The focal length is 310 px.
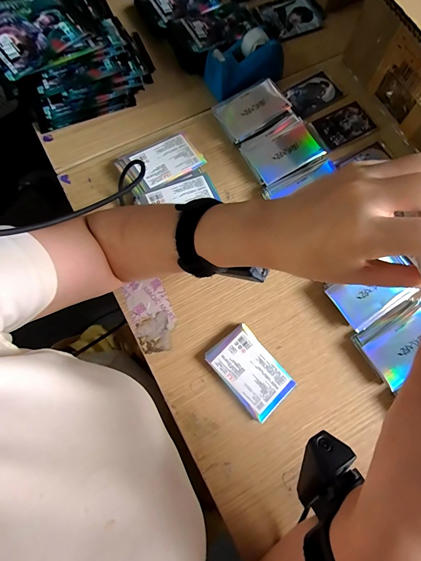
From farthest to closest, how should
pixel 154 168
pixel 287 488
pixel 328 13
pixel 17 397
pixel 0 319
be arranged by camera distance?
pixel 328 13 → pixel 154 168 → pixel 287 488 → pixel 0 319 → pixel 17 397

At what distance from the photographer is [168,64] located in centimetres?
47.4

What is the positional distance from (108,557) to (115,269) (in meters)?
0.216

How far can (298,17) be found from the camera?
50.1cm

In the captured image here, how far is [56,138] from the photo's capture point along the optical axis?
0.464m

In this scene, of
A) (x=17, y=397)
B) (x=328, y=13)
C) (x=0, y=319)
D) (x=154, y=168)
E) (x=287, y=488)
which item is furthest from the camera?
(x=328, y=13)

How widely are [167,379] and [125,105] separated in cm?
39.2

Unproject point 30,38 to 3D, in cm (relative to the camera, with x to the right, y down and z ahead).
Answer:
(-22.9, -31.4, 42.3)

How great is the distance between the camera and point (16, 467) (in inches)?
7.48

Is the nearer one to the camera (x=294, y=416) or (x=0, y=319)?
(x=0, y=319)

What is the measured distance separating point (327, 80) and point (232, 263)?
0.399 metres

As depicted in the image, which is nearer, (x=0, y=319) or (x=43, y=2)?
(x=0, y=319)

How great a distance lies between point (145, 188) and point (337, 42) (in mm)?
400

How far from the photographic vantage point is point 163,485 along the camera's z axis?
0.260m

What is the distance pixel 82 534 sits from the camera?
0.644ft

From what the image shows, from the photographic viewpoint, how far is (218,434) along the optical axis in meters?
0.356

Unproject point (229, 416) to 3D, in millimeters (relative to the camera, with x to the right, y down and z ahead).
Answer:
(26, 156, 360)

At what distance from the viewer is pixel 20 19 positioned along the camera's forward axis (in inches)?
16.90

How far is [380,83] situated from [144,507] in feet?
1.893

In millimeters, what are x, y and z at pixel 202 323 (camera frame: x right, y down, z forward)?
(-6, 53, 387)

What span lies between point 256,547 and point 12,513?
0.872 ft

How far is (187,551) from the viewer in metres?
0.252

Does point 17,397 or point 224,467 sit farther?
point 224,467
